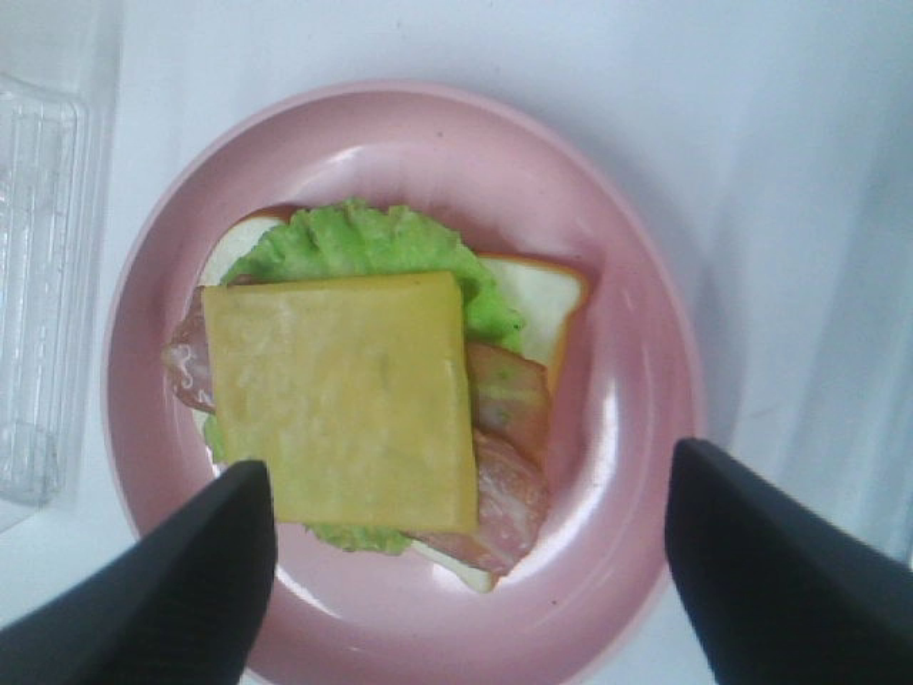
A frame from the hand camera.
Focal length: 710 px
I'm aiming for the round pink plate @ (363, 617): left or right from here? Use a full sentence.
To line up with the round pink plate @ (363, 617), the gripper must shift left.
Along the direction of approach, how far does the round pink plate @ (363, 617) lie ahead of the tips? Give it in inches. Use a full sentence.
In the pointing direction, the distance still to close between the jaws and the round pink plate @ (363, 617) is 4.2 inches.
